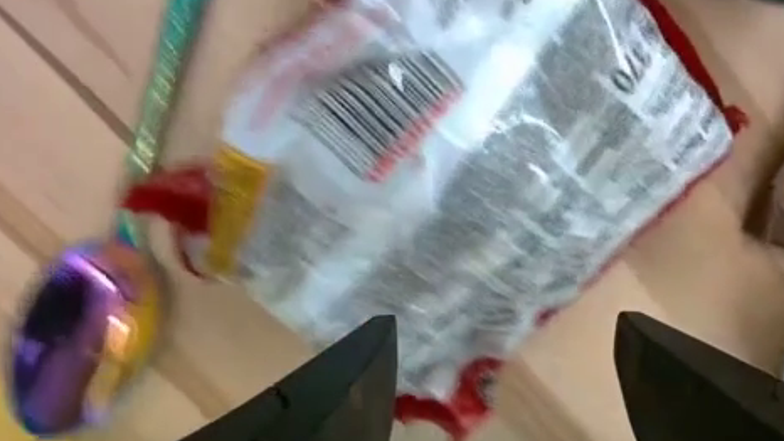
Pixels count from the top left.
**How far is the ramen packet at x=478, y=122 beyond where the jaws currently end, along the gripper axis?
[A] 10 millimetres
[B] 21 millimetres**
B

**left or right of the jaws: the iridescent spoon at x=90, y=327
[A] left
[B] right**
A

**the move, not forward, that aims the claw at the ramen packet at x=478, y=122?
[A] left by 8 millimetres, up by 41 millimetres
[B] left by 8 millimetres, down by 41 millimetres**
A

**In the approach direction, what's the distance between the fingertips and the iridescent spoon at x=90, y=327?
[A] 11 millimetres
[B] 56 millimetres
[C] 33 millimetres
[D] 19 millimetres**
C

